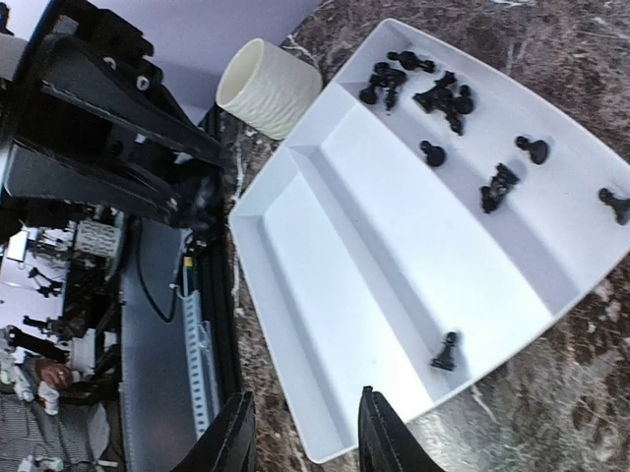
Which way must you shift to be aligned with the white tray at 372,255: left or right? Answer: right
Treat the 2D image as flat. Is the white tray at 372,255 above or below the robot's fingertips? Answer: above
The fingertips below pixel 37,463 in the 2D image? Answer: no
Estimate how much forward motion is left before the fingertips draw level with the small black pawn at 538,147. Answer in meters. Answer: 0.111 m
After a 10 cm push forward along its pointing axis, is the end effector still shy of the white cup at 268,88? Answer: yes
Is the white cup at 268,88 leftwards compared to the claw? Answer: yes
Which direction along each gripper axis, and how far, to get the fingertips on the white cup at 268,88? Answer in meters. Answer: left by 0.039 m, up by 0.086 m and forward by 0.289 m
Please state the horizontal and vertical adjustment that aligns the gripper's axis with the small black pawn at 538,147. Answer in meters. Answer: right by 0.140 m and up by 0.064 m
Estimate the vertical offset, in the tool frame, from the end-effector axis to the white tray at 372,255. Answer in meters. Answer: down by 0.036 m
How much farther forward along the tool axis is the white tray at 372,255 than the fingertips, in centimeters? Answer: 16.3 cm
